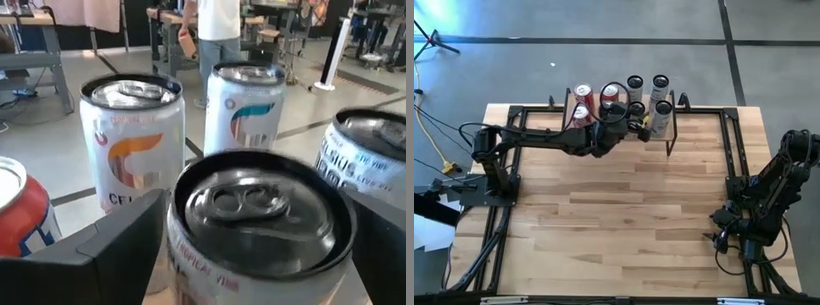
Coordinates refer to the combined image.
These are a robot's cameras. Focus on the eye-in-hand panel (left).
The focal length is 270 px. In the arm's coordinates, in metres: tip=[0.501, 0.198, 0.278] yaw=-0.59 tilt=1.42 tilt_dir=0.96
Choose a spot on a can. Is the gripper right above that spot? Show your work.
Can: at (258, 222)
Going straight down, the gripper lands at: (251, 202)
Offset right in the image ~ -0.001 m
Offset up in the image ~ -0.021 m
Image right, in the arm's axes = (cos(yaw), sin(yaw)) = (cos(-0.59), sin(-0.59)) = (0.831, -0.556)
Image up, in the arm's axes = (-sin(yaw), cos(yaw)) = (0.556, 0.831)
Move = offset right * image right + offset up * image up = -0.001 * (0.831, -0.556) + (-0.021) * (0.556, 0.831) = (-0.013, -0.017) m
New position = tip + move = (0.501, 0.198) + (-0.013, -0.017) = (0.488, 0.181) m
Length of the move = sqrt((-0.013)**2 + (-0.017)**2) = 0.021 m
Lined up (within 0.02 m)? 0.021 >= 0.02, so no
